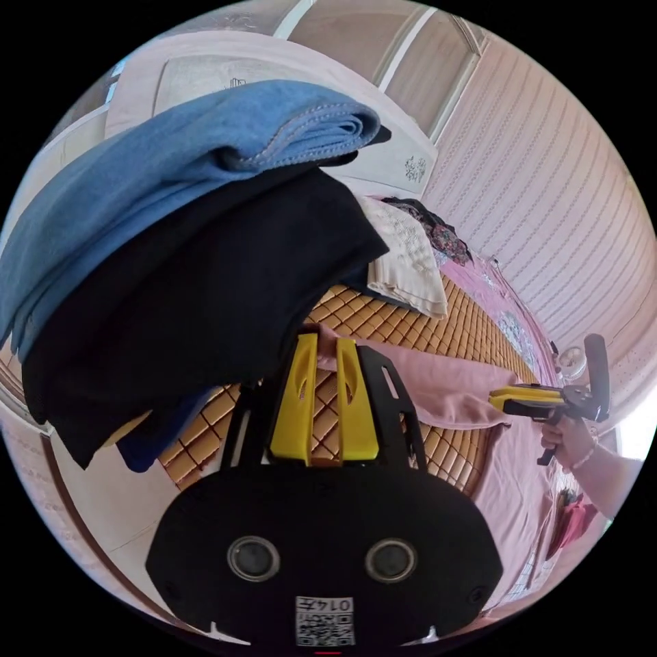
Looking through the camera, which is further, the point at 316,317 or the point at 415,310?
the point at 415,310

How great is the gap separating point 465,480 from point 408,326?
39.5cm

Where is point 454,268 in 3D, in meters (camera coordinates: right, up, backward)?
(0.698, 0.372, -0.918)

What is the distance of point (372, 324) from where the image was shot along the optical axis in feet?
1.46

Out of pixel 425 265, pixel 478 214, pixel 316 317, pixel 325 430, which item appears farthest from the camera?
pixel 478 214

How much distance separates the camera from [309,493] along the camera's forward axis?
0.144 feet

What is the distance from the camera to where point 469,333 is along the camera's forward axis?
0.58m

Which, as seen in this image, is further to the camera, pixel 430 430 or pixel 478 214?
pixel 478 214

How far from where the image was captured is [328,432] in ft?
0.92

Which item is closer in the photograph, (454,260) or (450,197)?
(454,260)

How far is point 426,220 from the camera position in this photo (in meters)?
1.07

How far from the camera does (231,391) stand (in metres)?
0.27

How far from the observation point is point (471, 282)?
91.3cm

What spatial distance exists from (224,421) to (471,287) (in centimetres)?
118.4

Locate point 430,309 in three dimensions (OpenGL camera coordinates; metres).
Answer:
(0.268, 0.067, -0.474)

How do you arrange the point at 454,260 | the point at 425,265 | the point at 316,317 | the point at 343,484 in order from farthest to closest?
the point at 454,260 > the point at 425,265 > the point at 316,317 > the point at 343,484

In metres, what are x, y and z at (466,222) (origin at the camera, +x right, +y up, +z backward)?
(1.489, 1.221, -1.579)

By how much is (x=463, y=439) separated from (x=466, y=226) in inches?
88.69

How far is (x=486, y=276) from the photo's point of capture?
46.46 inches

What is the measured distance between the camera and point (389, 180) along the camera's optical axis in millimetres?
1125

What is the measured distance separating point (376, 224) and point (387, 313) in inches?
9.50

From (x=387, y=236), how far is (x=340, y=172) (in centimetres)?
72.2

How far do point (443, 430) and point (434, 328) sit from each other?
0.30 metres
